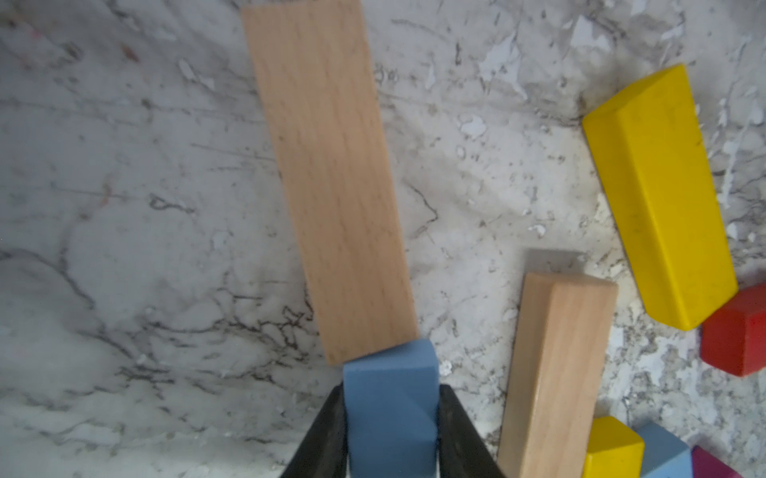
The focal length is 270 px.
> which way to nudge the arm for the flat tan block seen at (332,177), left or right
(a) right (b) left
(b)
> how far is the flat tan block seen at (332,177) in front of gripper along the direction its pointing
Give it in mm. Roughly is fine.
10 mm
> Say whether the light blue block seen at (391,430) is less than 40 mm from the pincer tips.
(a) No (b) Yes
(b)
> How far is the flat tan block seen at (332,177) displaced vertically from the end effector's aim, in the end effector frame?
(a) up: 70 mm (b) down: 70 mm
(a)
